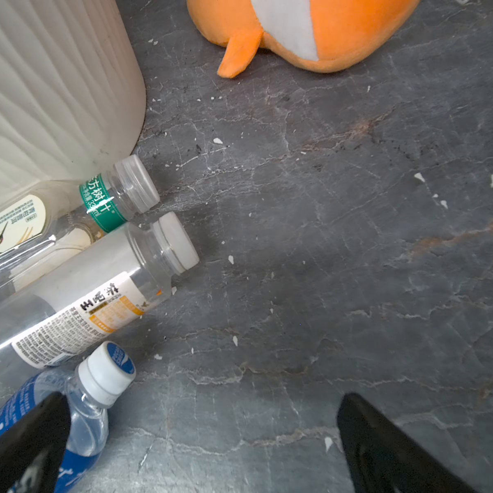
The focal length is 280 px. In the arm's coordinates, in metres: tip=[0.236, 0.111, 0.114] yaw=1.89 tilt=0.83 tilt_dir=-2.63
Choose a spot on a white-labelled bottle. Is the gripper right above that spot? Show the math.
White-labelled bottle: pixel (111, 283)
Spot straight below the gripper: (232, 377)
Error right in the picture ~ -0.067 m
Error up in the picture ~ 0.054 m
Picture right, in the arm's axes = (cos(yaw), sin(yaw)) = (cos(1.89), sin(1.89)) = (-0.314, 0.949)
Picture up, in the arm's axes = (-sin(yaw), cos(yaw)) = (-0.949, -0.314)
Move = error right * picture right + error up * picture up = -0.067 * (-0.314, 0.949) + 0.054 * (-0.949, -0.314) = (-0.030, -0.081) m
New position = tip + move = (0.236, 0.111) + (-0.030, -0.081) = (0.206, 0.030) m
Distance to move = sqrt((-0.030)**2 + (-0.081)**2) = 0.086 m
Lined up (within 0.02 m)? 0.086 >= 0.02, so no
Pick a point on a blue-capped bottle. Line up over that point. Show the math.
Blue-capped bottle: pixel (92, 385)
Spot straight below the gripper: (232, 377)
Error right in the picture ~ -0.077 m
Error up in the picture ~ -0.002 m
Picture right, in the arm's axes = (cos(yaw), sin(yaw)) = (cos(1.89), sin(1.89)) = (-0.314, 0.949)
Picture up, in the arm's axes = (-sin(yaw), cos(yaw)) = (-0.949, -0.314)
Move = error right * picture right + error up * picture up = -0.077 * (-0.314, 0.949) + (-0.002) * (-0.949, -0.314) = (0.026, -0.072) m
New position = tip + move = (0.236, 0.111) + (0.026, -0.072) = (0.262, 0.039) m
Distance to move = sqrt(0.026**2 + (-0.072)**2) = 0.077 m
Lined up before the move (within 0.02 m)? 0.077 >= 0.02, so no
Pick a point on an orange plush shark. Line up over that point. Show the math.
Orange plush shark: pixel (325, 35)
Spot straight below the gripper: (232, 377)
Error right in the picture ~ 0.079 m
Error up in the picture ~ 0.207 m
Picture right, in the arm's axes = (cos(yaw), sin(yaw)) = (cos(1.89), sin(1.89)) = (-0.314, 0.949)
Picture up, in the arm's axes = (-sin(yaw), cos(yaw)) = (-0.949, -0.314)
Move = error right * picture right + error up * picture up = 0.079 * (-0.314, 0.949) + 0.207 * (-0.949, -0.314) = (-0.221, 0.010) m
New position = tip + move = (0.236, 0.111) + (-0.221, 0.010) = (0.015, 0.121) m
Distance to move = sqrt((-0.221)**2 + 0.010**2) = 0.221 m
Lined up before the move (within 0.02 m)? 0.221 >= 0.02, so no
